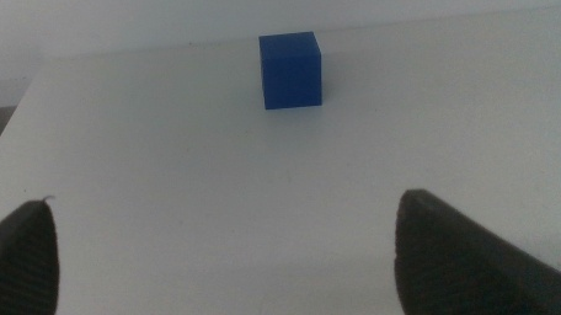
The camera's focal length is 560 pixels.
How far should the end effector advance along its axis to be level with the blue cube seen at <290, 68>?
About 36.2 centimeters
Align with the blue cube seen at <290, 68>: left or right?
Right
